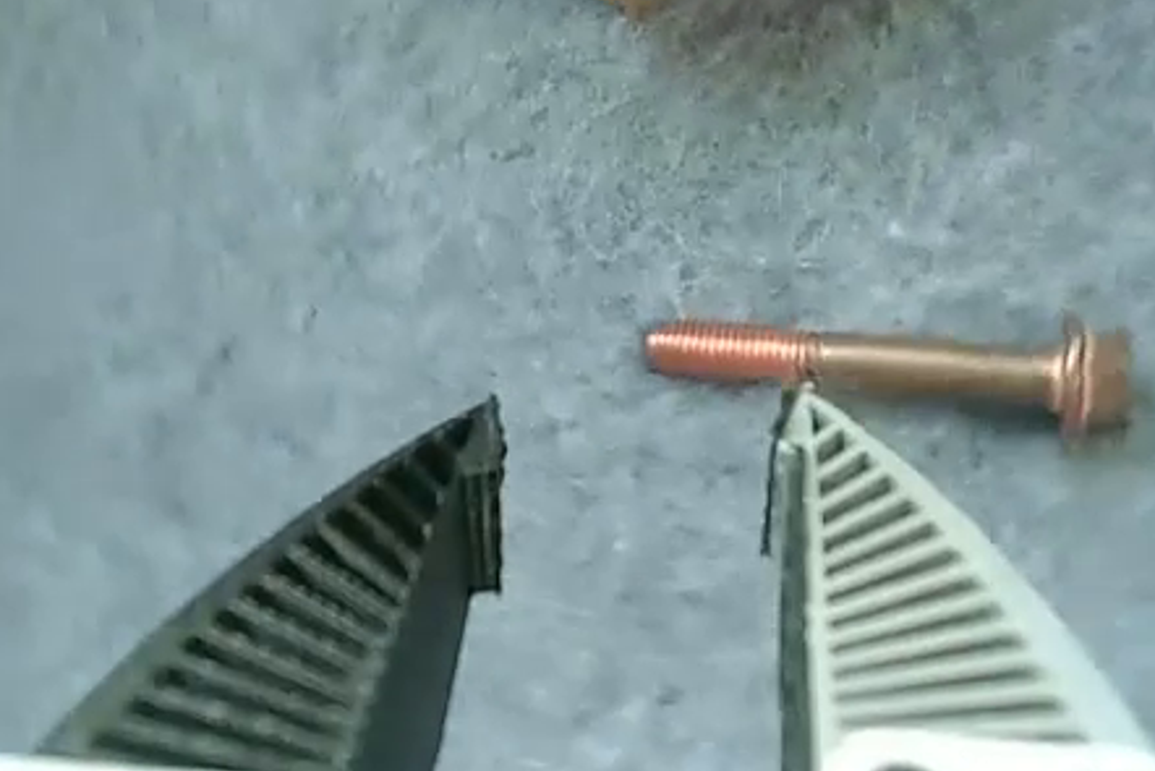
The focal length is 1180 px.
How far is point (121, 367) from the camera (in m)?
0.24
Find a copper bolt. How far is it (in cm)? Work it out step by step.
Location: (1080, 380)
Edges: (685, 376), (1127, 376)
Span in the image = 1127 - 685 = 442 px
True span ≈ 6.9 cm
Distance from the camera = focal length × true span / span in the image = 1180 × 6.9 / 442 = 18.4 cm
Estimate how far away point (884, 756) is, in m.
0.08
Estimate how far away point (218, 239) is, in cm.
23.8
